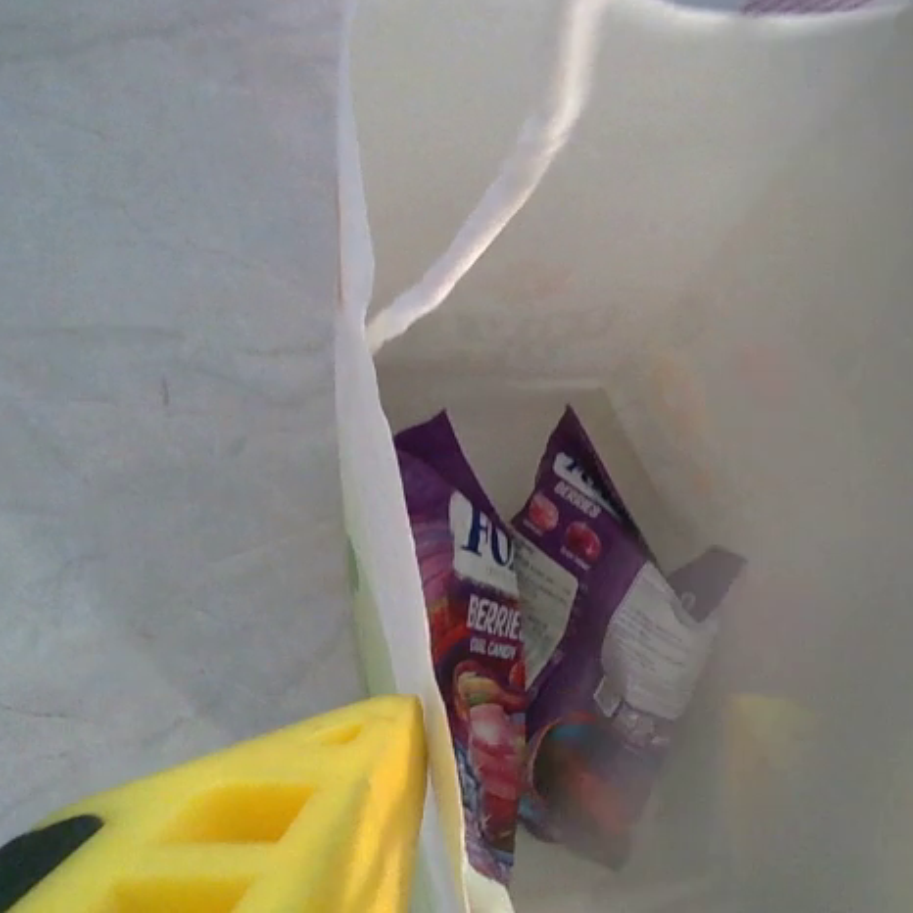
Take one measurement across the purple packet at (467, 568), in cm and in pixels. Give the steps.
Actual span ~ 14.4 cm
Opposite edges: (440, 414), (515, 840)
Span in pixels = sqrt((515 - 440)**2 + (840 - 414)**2) = 433 px
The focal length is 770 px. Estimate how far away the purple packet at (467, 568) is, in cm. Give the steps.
Depth = focal length * actual span / span in pixels = 770 * 14.4 / 433 = 25.6 cm
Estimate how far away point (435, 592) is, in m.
0.241
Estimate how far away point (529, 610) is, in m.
0.321
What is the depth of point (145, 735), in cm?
30.9
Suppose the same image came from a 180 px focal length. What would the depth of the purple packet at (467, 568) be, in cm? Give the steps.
Depth = focal length * actual span / span in pixels = 180 * 14.4 / 433 = 6.0 cm
